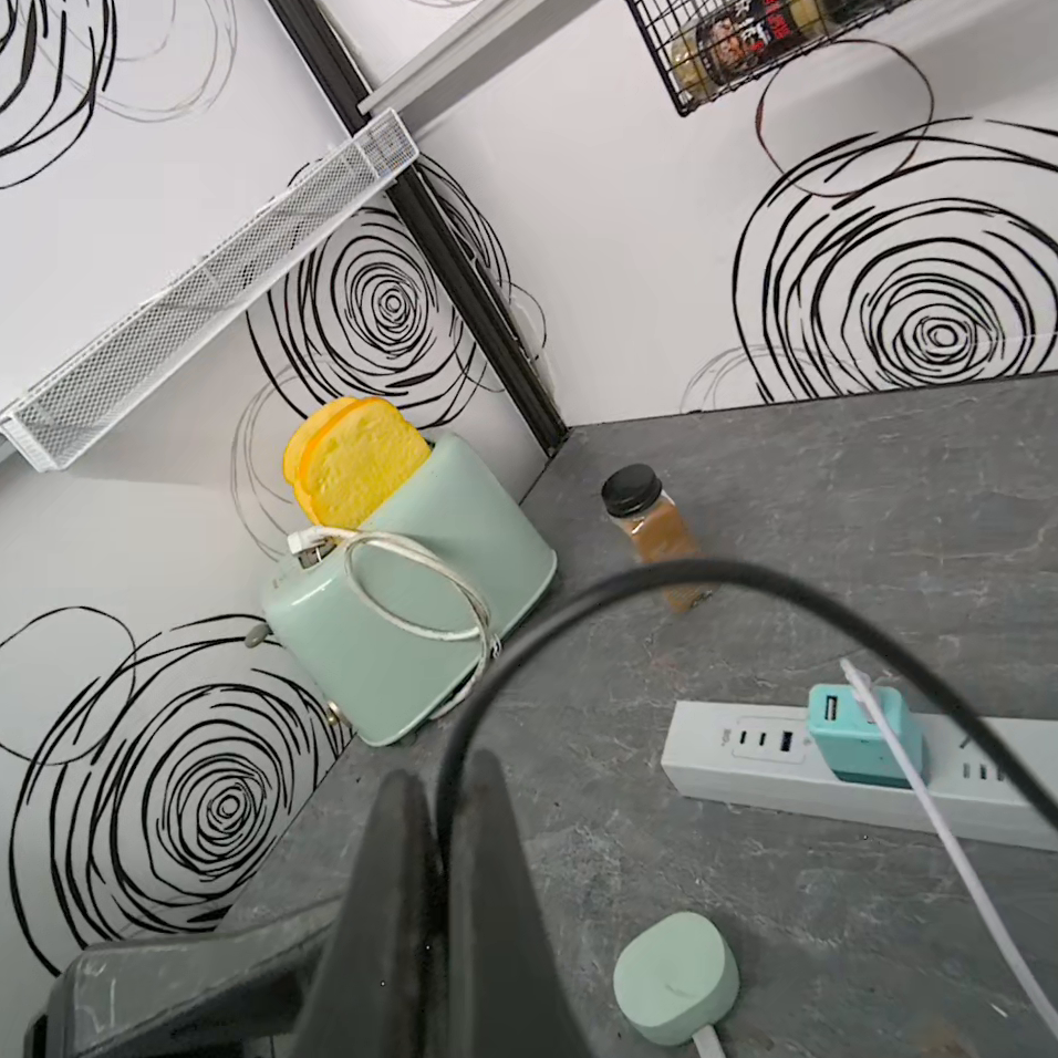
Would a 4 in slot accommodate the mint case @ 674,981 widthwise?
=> Yep.
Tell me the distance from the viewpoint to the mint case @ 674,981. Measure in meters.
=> About 0.376 m.
